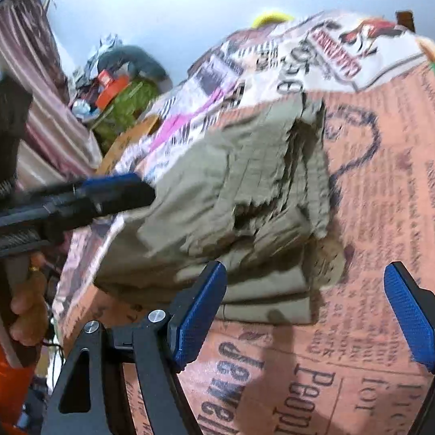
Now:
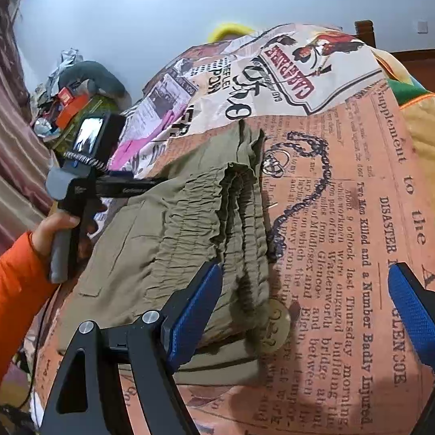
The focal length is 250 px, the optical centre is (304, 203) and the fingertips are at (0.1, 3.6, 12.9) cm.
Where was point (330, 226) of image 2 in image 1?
[381, 182]
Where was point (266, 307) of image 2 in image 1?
[324, 245]
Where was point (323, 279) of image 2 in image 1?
[376, 226]
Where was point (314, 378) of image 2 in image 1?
[367, 314]
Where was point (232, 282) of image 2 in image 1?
[294, 218]
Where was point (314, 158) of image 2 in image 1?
[365, 126]
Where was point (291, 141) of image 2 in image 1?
[343, 112]
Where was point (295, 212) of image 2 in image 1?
[349, 169]
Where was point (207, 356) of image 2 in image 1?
[264, 284]
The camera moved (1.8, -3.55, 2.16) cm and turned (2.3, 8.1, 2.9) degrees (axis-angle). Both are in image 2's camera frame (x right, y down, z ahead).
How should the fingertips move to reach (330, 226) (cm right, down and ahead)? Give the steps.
In image 1: (381, 182)
Lens distortion: small
With the camera's turn undone = (381, 182) rotated by (-2.3, -8.1, -2.9) degrees = (343, 190)
Disparity in y = 190 - 226 = -36 px
Pixels from centre = 190 - 203 = -13 px
Depth = (focal length * move down - pixels from centre * move ahead) / disparity = (250 * (-3.55) - (-13) * 2.16) / (-36) = (-887.5 - (-28.08)) / (-36) = -859.42 / (-36) = 23.9 cm
Right of the camera = (x - centre x) * depth / focal length = (330 - 304) * 23.9 / 250 = 2.5 cm
Down from the camera = (y - centre y) * depth / focal length = (226 - 203) * 23.9 / 250 = 2.2 cm
Offset = (right, down, depth) - fingertips = (2.5, 2.2, 23.9) - (0.1, 3.6, 12.9) = (2.4, -1.4, 11.0) cm
Would closing now pinch that exact spot? no
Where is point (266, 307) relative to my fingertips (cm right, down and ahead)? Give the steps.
In image 1: (324, 245)
Lens distortion: too large to triangulate
Estimated depth ~ 16.5 cm
Right of the camera ~ -2.7 cm
Down from the camera ~ 7.4 cm
Offset = (right, down, depth) - fingertips = (-2.7, 7.4, 16.5) - (0.1, 3.6, 12.9) = (-2.8, 3.8, 3.6) cm
Would closing now pinch that exact spot? no
